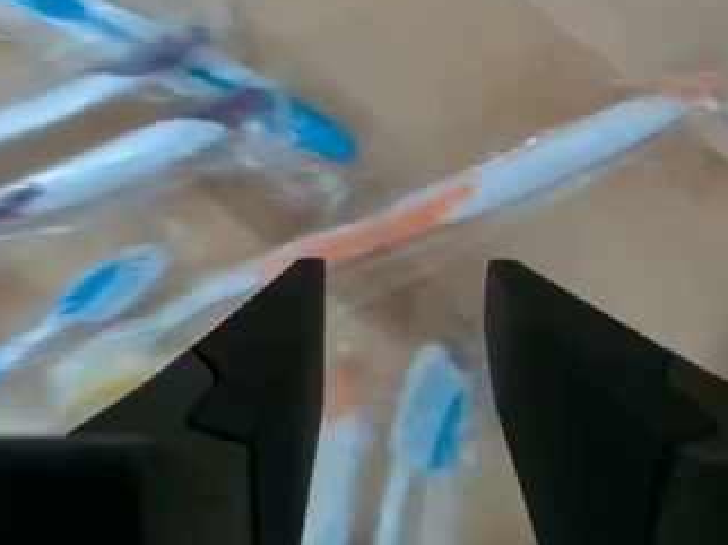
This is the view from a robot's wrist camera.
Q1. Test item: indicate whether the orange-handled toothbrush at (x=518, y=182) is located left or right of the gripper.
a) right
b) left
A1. a)

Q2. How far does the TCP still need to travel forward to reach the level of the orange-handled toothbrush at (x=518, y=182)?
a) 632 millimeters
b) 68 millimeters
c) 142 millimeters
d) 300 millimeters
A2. b)

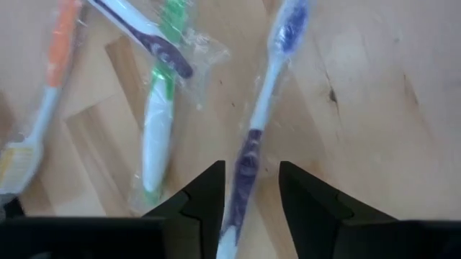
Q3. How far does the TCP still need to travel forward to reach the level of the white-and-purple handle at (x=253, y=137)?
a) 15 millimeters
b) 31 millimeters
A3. a)

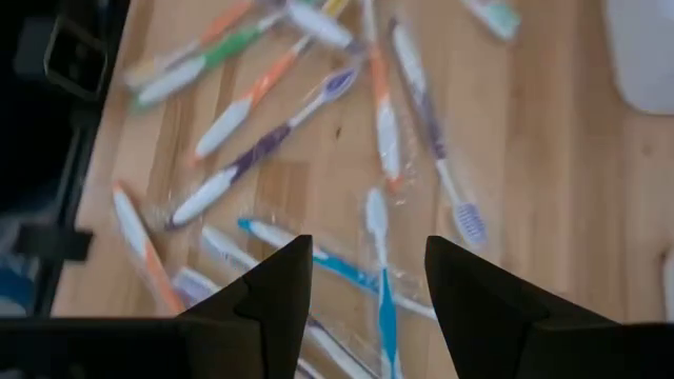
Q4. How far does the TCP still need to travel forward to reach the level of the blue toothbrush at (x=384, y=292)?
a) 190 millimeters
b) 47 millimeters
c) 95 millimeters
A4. c)

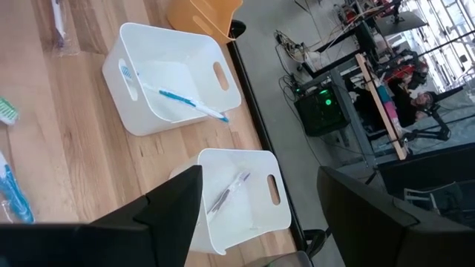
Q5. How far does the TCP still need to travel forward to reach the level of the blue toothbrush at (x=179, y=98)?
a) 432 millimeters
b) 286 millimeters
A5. b)

